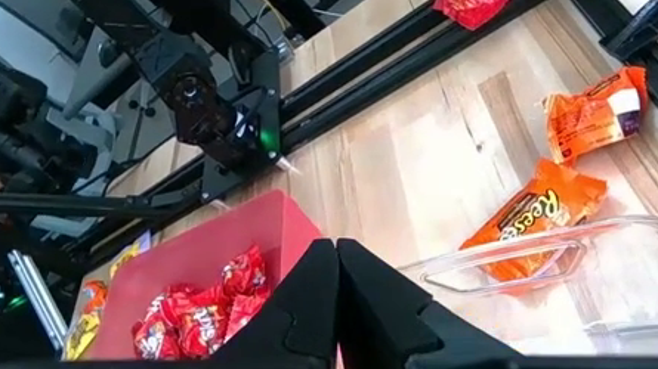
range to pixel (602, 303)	11.4 in
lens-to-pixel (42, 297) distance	25.8 in
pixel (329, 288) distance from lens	3.1 in
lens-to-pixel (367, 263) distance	3.6 in
